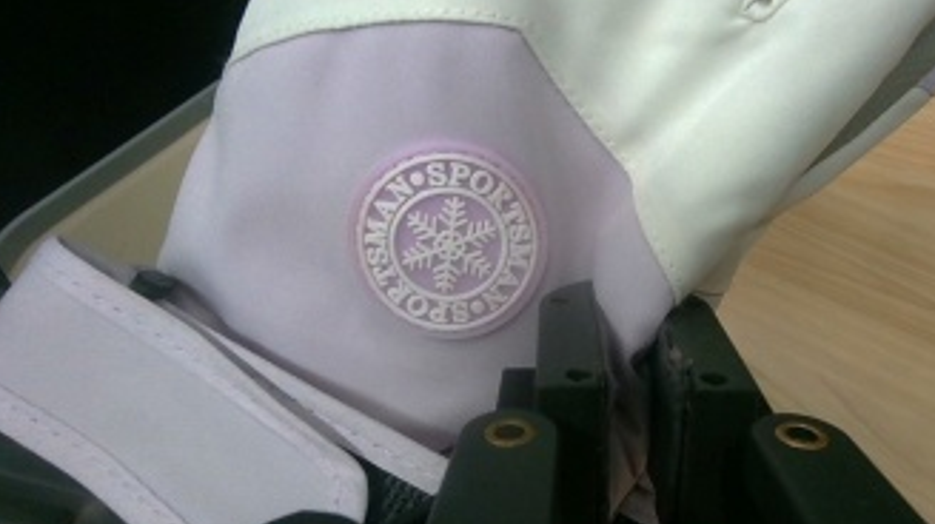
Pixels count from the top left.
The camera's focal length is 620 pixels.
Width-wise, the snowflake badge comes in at 1 inch.
